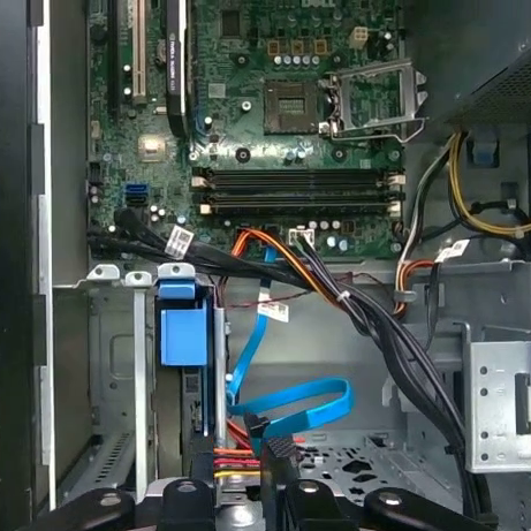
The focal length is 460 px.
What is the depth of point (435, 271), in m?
0.291
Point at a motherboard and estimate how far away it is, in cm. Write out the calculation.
Position in the image: (240, 114)
Endpoints: (89, 127), (404, 129)
Size in pixels = √((404 − 89)² + (129 − 127)²) = 315 px
Real size ≈ 23.9 cm
Distance = focal length × real size / size in pixels = 460 × 23.9 / 315 = 34.9 cm
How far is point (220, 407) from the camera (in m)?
0.225
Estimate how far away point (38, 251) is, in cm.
20.3
